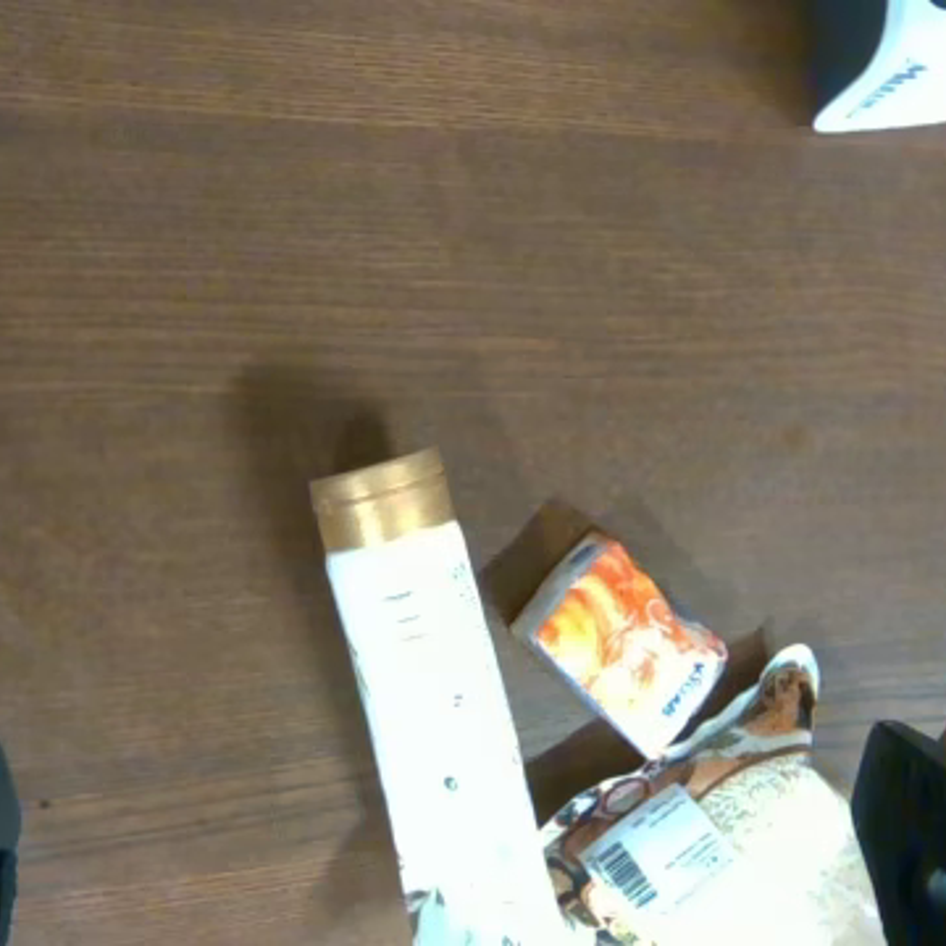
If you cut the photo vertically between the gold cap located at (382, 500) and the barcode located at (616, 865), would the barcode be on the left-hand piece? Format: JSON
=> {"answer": "no"}
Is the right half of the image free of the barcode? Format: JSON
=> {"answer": "no"}
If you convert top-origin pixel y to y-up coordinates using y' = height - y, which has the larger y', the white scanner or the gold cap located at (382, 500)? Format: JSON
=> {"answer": "the white scanner"}
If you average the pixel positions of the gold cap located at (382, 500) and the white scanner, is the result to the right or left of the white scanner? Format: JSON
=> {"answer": "left"}
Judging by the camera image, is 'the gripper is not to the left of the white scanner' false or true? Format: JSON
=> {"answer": "false"}
